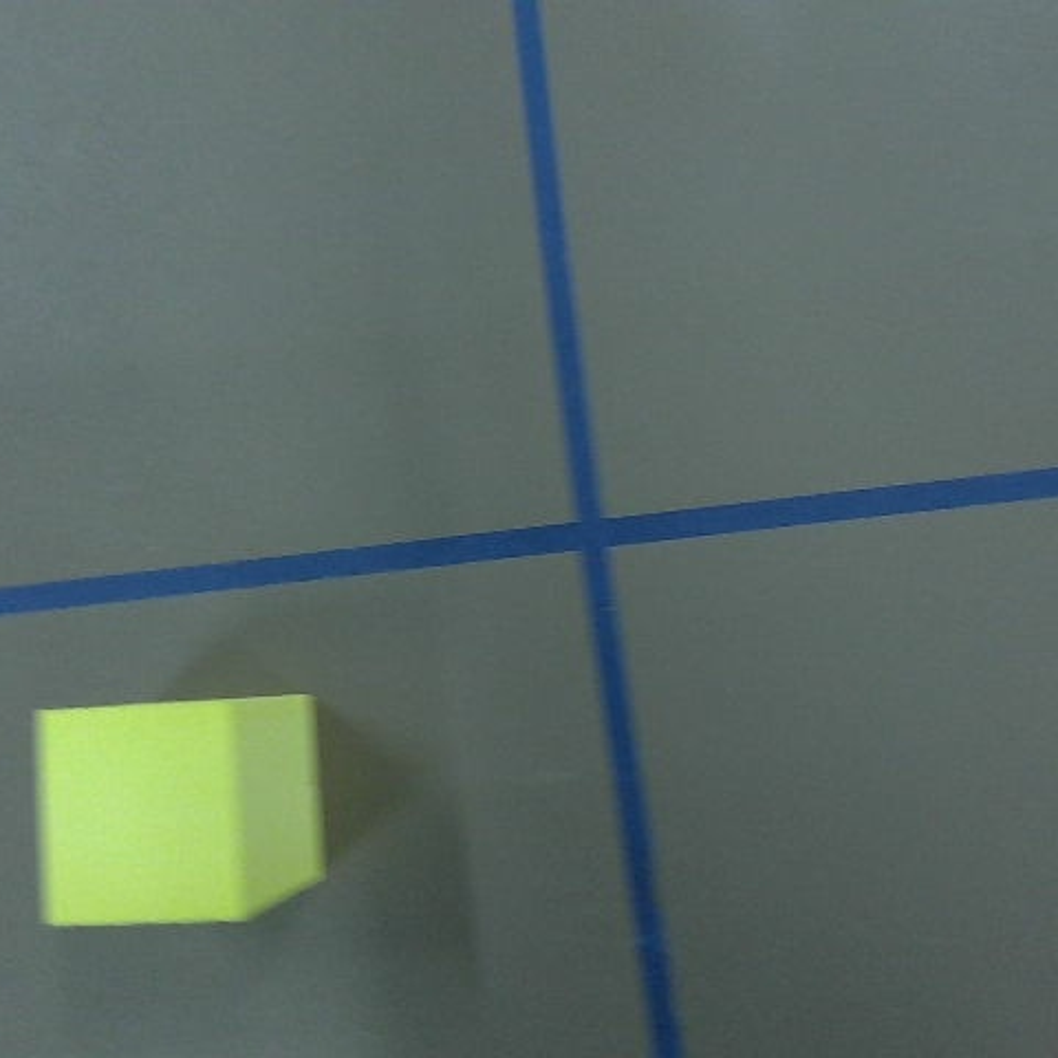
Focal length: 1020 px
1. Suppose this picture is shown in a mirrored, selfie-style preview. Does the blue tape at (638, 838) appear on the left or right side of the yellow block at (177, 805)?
left
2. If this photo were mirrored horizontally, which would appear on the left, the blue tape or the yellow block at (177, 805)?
the blue tape
